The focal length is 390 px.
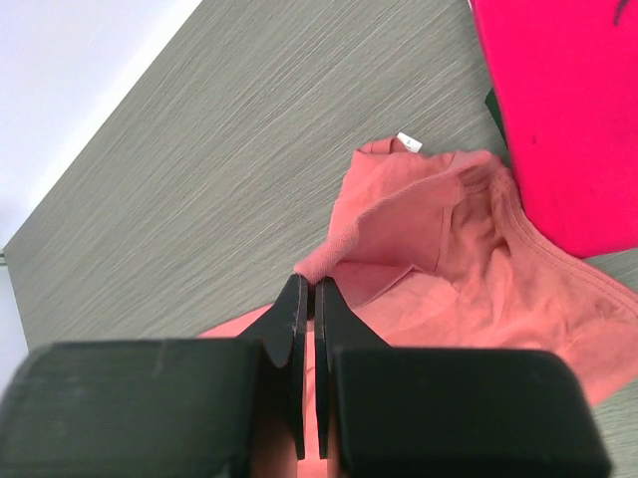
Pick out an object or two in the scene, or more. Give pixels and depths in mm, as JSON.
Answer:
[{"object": "small white label", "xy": [409, 141], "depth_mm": 345}, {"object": "magenta t-shirt", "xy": [558, 110], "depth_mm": 231}]

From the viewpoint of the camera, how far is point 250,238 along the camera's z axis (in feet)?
1.464

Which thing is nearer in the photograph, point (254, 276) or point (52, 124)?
point (254, 276)

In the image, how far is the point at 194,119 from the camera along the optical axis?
48.7 cm

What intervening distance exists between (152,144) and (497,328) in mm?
478

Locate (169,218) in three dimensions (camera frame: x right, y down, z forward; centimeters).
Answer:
(-20.0, -2.6, 51.7)

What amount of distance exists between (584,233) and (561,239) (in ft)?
0.040

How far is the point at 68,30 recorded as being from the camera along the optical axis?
1.509 ft

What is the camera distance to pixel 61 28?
0.455 metres

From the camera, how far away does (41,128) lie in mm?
578

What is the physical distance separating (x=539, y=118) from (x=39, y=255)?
81.4cm

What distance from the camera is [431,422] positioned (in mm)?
31

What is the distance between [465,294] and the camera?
11.75 inches

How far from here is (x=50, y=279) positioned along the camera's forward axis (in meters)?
0.694

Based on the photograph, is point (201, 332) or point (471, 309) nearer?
point (471, 309)

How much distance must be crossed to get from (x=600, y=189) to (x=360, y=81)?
228 millimetres

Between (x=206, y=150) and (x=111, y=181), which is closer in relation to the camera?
(x=206, y=150)

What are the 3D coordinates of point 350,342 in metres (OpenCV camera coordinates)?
(0.006, 0.022, 0.083)
